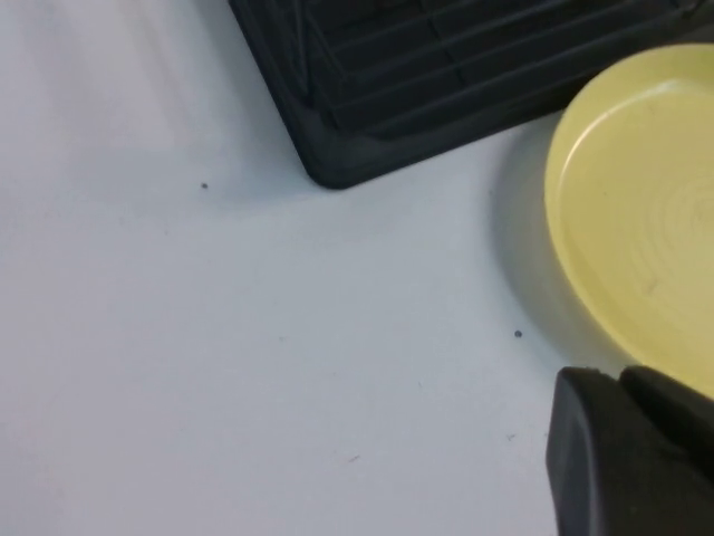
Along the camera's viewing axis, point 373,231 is 335 mm out.
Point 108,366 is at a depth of 310 mm.
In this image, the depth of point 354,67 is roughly 360 mm.
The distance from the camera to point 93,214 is 339 mm.
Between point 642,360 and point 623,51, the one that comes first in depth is point 642,360.
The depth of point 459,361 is 310 mm.
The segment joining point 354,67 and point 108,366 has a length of 196 mm.
